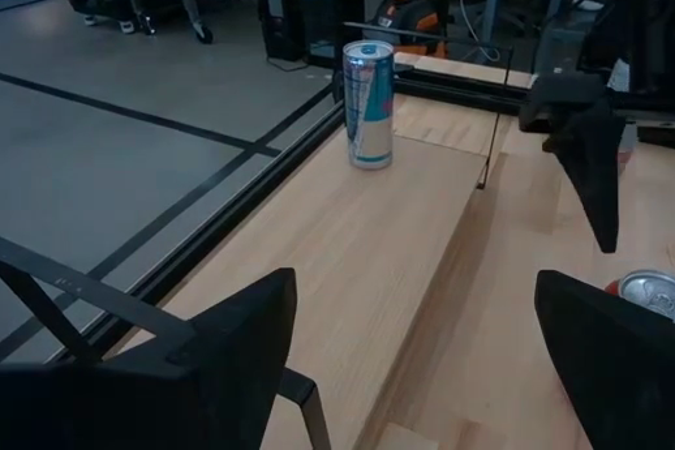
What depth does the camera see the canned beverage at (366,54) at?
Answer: 43.3 cm
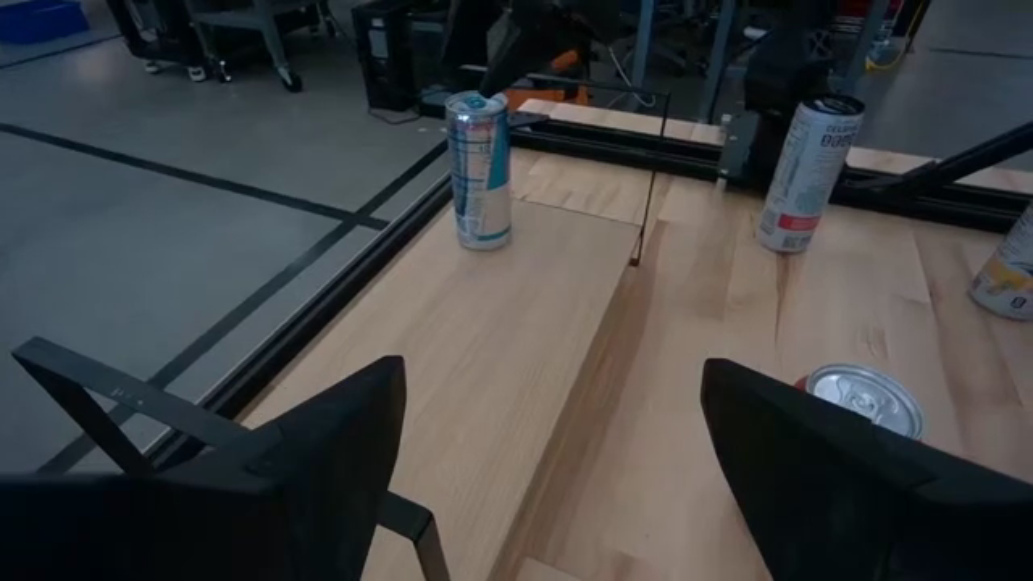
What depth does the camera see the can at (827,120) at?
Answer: 47.2 cm
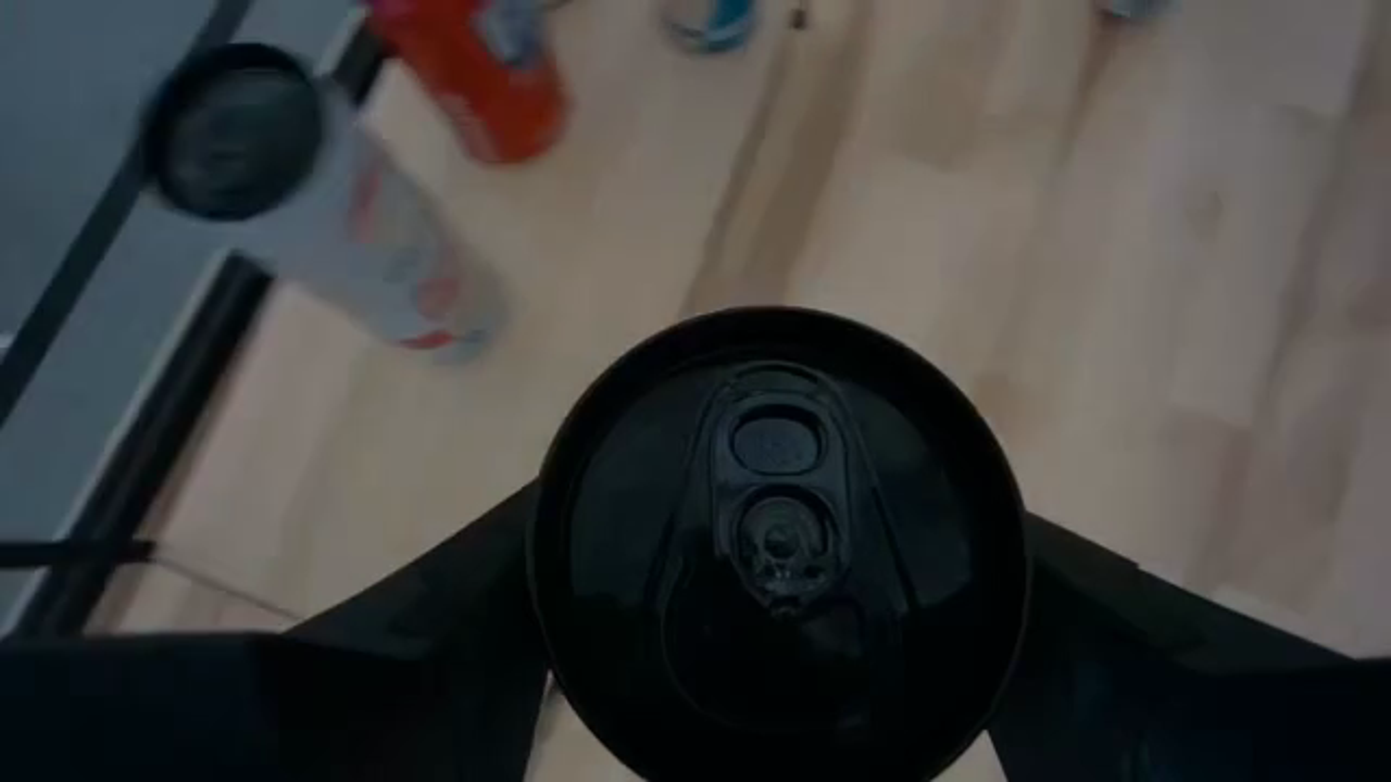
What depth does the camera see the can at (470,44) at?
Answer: 27.3 cm
